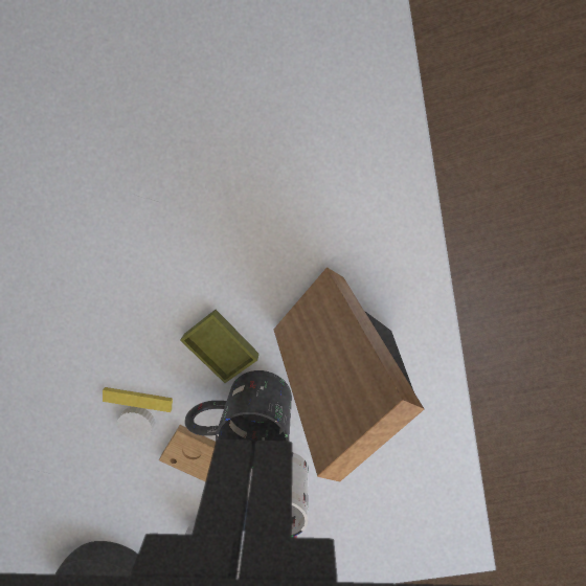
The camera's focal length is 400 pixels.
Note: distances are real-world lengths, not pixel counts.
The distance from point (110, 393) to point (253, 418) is 0.176 m.
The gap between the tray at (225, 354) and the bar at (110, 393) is 0.076 m.
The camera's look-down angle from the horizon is 67°.
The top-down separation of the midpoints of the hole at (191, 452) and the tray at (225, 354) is 0.160 m.
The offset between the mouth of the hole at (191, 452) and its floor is 0.004 m.
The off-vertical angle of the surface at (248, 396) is 1°.
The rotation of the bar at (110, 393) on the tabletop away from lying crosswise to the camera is 9°.
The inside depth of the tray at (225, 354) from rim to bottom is 0.011 m.
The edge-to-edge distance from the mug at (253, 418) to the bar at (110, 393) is 0.040 m.
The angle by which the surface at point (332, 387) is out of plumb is 20°.
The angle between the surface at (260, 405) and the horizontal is 90°.
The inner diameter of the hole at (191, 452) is 0.025 m.
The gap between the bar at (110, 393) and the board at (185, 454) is 0.024 m.
